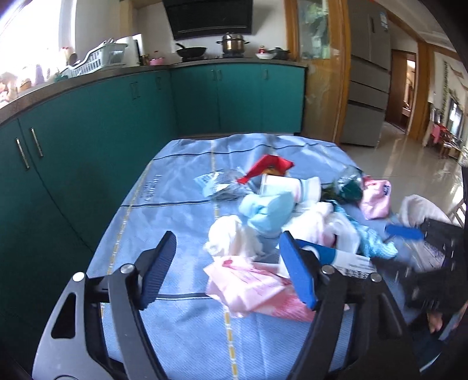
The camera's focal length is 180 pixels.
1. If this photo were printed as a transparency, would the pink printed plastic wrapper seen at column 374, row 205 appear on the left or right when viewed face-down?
left
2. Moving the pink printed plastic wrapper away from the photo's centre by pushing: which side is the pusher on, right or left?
left
